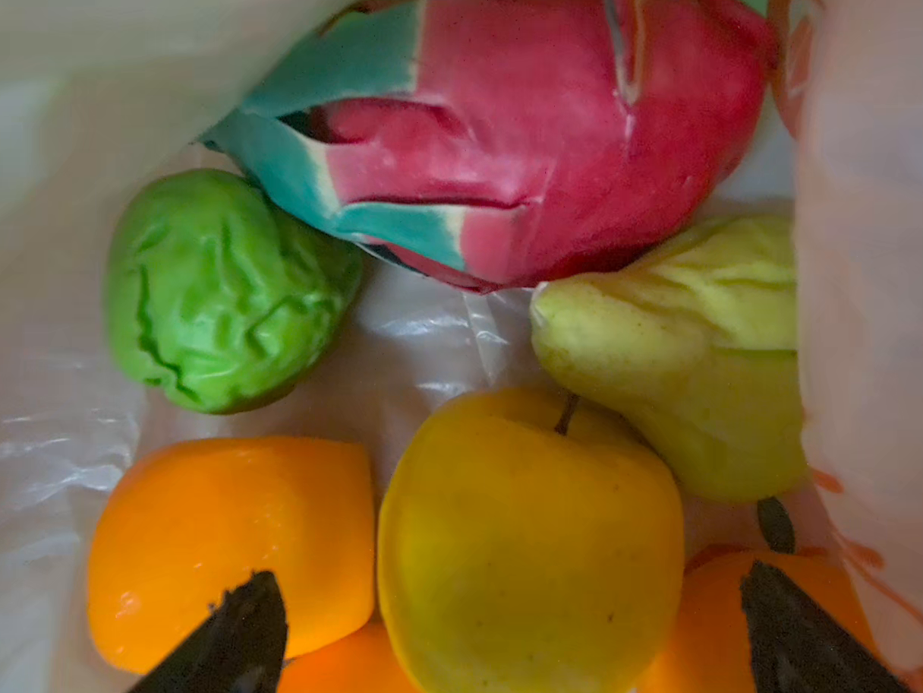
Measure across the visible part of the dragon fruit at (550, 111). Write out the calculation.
Actual size ~ 13.0 cm
Edges: (288, 211), (769, 28)
Size in pixels = sqrt((769 - 288)**2 + (211 - 28)**2) = 515 px
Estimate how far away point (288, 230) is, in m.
0.150
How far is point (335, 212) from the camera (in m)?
0.132
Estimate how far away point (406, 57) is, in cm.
11.4
